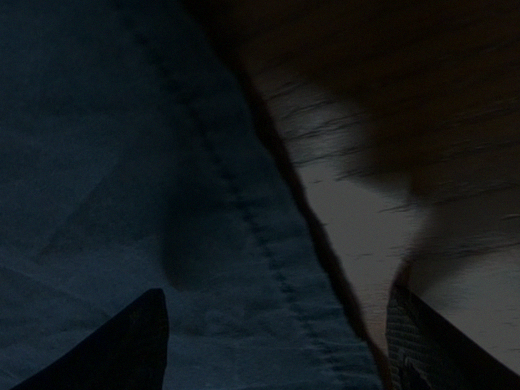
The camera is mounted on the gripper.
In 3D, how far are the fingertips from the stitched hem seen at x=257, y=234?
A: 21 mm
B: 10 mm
A
